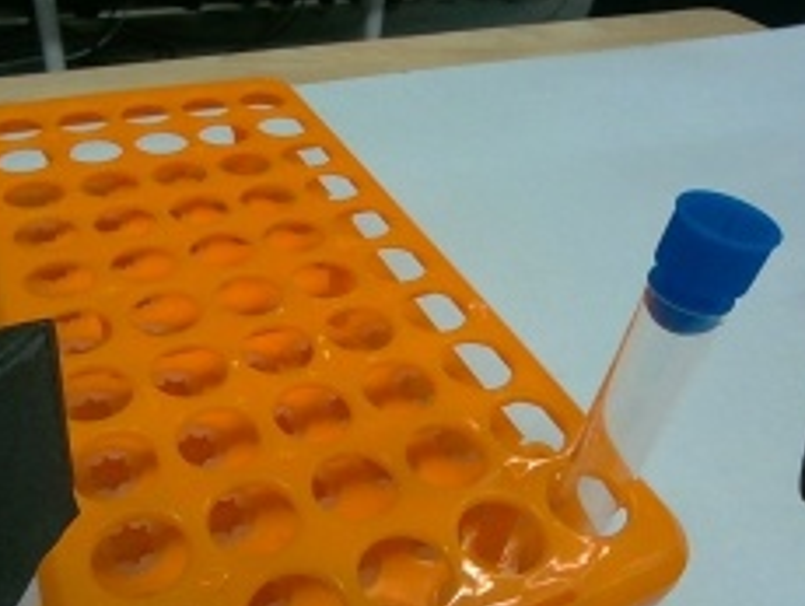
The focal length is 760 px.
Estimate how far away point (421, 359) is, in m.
0.19
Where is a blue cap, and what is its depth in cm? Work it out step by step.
Location: (722, 236)
Edges: (675, 327), (737, 202)
Apparent size = sqrt((737 - 675)**2 + (327 - 202)**2) = 140 px
Real size ~ 2.2 cm
Distance = focal length * real size / apparent size = 760 * 2.2 / 140 = 11.9 cm
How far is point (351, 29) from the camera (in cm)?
216.6
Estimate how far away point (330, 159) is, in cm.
26.8
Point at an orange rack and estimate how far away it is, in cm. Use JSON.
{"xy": [323, 576], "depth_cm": 14.5}
